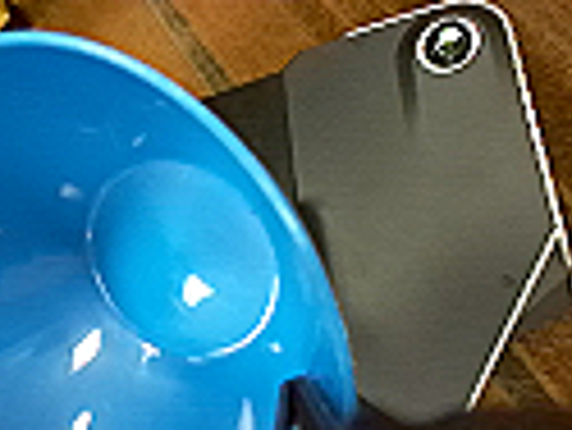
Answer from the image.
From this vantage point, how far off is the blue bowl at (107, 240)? about 17.3 cm
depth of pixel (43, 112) about 13.2 cm
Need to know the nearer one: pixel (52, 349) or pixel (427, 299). pixel (52, 349)
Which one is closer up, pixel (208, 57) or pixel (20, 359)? pixel (20, 359)
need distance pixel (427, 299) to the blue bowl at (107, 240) about 31.8 cm
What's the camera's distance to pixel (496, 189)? about 39.6 cm
